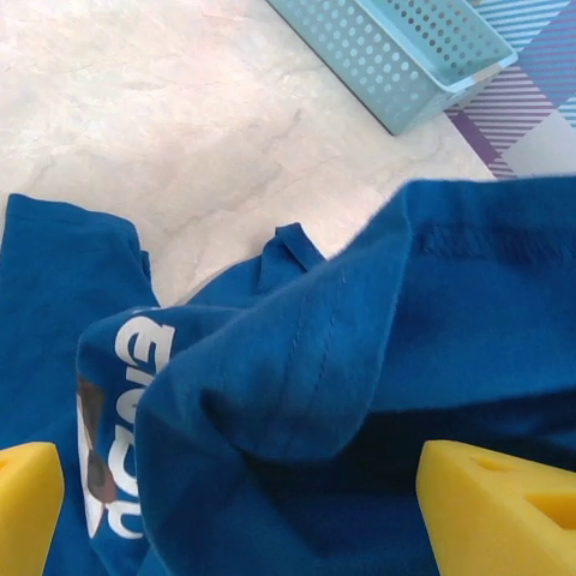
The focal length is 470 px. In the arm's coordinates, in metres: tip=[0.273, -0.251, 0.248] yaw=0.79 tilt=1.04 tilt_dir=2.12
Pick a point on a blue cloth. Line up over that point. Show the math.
Blue cloth: at (427, 359)
Going straight down, the gripper lands at: (118, 524)
Offset right in the picture ≈ 0.033 m
Offset up in the picture ≈ 0.020 m
Picture right, in the arm's axes = (cos(yaw), sin(yaw)) = (cos(0.79), sin(0.79)) = (0.704, 0.710)
Picture up, in the arm's axes = (-sin(yaw), cos(yaw)) = (-0.710, 0.704)
Move = offset right * picture right + offset up * picture up = 0.033 * (0.704, 0.710) + 0.020 * (-0.710, 0.704) = (0.009, 0.038) m
Target = tip + move = (0.273, -0.251) + (0.009, 0.038) = (0.282, -0.213) m
Length of the move = sqrt(0.009^2 + 0.038^2) = 0.039 m
Lined up to begin with (within 0.02 m)? 0.039 >= 0.02, so no
